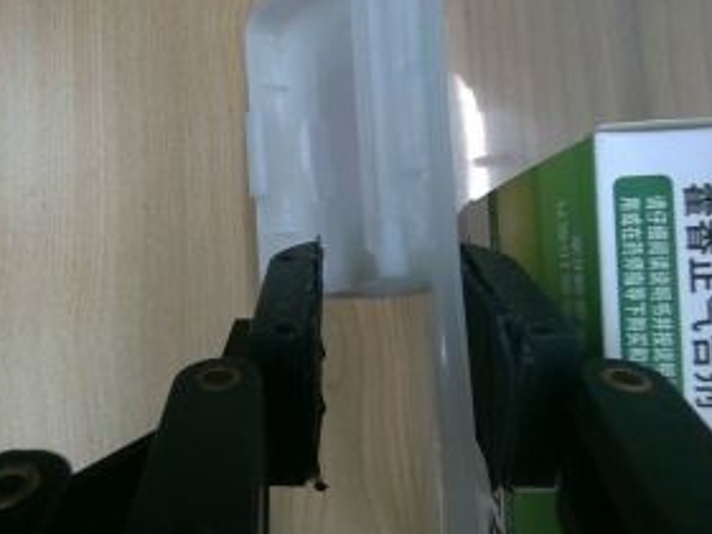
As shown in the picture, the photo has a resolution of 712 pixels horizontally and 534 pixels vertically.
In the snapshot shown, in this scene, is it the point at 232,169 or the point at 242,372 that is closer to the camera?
the point at 242,372

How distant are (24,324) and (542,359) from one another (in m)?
0.172

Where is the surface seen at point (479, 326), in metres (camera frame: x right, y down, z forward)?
(0.018, 0.009, 0.083)

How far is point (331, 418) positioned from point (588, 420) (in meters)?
0.124

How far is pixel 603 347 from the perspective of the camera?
80mm

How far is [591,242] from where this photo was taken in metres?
0.087

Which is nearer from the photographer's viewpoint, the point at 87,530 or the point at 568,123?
the point at 87,530

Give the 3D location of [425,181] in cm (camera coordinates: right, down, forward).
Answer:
(0.9, -1.1, 6.8)

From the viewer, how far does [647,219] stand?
8.3cm

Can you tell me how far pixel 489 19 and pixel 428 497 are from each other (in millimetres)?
155

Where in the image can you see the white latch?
(349, 102)

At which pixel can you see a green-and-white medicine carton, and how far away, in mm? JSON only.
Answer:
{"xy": [692, 265], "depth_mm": 82}

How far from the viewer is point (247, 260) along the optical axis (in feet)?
0.587

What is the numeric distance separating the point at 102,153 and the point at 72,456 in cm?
10.0

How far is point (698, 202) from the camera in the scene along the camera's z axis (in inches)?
3.24

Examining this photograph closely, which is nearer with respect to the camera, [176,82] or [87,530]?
[87,530]

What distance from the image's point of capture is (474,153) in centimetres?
17.9

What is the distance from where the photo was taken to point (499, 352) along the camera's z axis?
7.5cm

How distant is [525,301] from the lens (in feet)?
0.255
